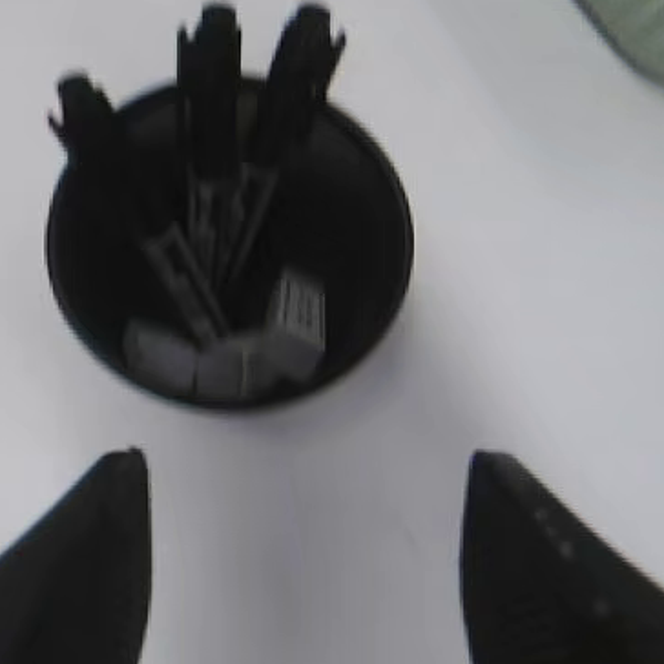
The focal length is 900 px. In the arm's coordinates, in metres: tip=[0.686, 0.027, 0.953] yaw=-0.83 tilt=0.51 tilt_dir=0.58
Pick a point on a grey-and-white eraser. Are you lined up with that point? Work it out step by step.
Grey-and-white eraser: at (292, 336)
Where the gripper would land: (247, 447)
Gap right in the image: about 0.006 m
Gap up in the image: about 0.030 m
Image right, in the arm's axes = (cos(yaw), sin(yaw)) = (cos(-0.83), sin(-0.83)) = (0.675, -0.738)
Image up, in the arm's axes = (-sin(yaw), cos(yaw)) = (0.738, 0.675)
Move = gap right * image right + gap up * image up = 0.006 * (0.675, -0.738) + 0.030 * (0.738, 0.675) = (0.026, 0.016) m
Target = tip + move = (0.686, 0.027) + (0.026, 0.016) = (0.712, 0.043) m
Length of the move = sqrt(0.026^2 + 0.016^2) = 0.031 m
Lined up (within 0.02 m)? 0.031 >= 0.02, so no
